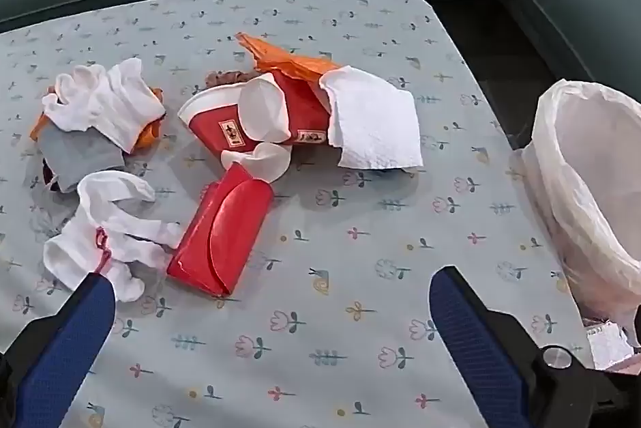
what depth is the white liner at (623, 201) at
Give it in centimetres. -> 39.5 centimetres or so.
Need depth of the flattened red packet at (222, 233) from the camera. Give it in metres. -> The flattened red packet at (222, 233) sits about 0.290 metres away.
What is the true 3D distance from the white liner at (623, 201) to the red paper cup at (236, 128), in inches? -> It comes to 19.4 inches.
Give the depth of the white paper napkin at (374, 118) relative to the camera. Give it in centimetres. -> Roughly 32.8 centimetres.
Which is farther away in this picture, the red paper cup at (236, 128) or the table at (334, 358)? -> My answer is the red paper cup.
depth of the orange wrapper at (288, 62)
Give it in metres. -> About 0.353 metres from the camera.
